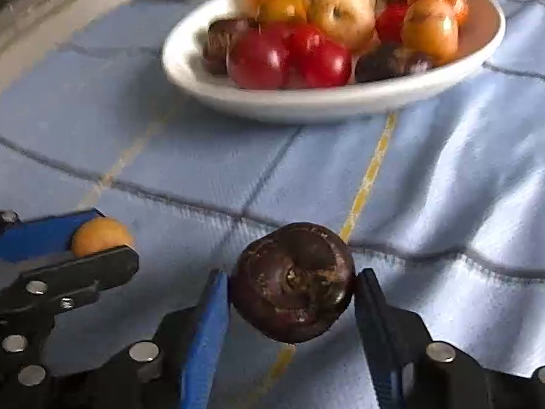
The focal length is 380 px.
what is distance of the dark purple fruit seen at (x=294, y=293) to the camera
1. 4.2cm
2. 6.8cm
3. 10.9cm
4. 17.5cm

3.

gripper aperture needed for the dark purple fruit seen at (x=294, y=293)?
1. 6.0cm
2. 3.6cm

2.

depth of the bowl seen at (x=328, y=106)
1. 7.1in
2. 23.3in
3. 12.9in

1.

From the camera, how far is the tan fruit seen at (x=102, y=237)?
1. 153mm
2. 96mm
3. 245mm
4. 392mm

1.

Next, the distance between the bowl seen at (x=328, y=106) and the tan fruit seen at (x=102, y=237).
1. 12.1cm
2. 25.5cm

1.

